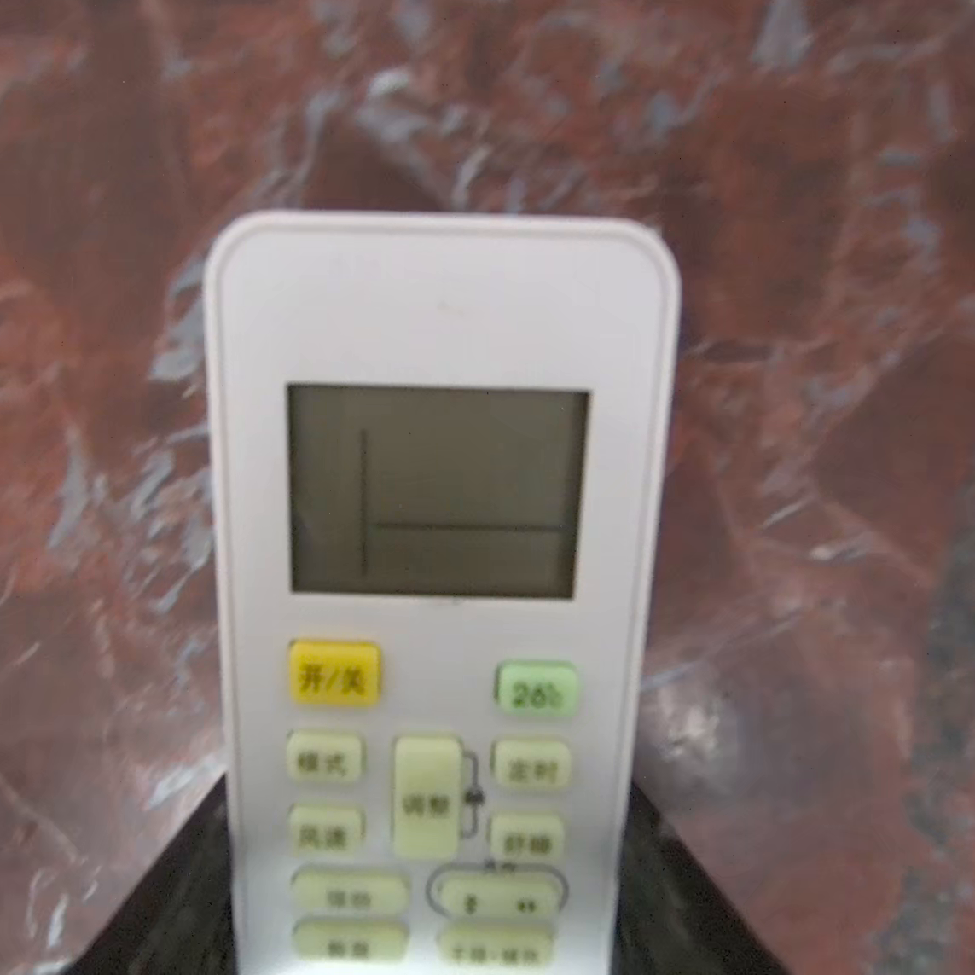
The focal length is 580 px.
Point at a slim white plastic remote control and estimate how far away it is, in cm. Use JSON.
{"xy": [444, 358], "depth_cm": 6.6}
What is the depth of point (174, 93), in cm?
8.0
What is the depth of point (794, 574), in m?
0.087
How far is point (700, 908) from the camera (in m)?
0.068
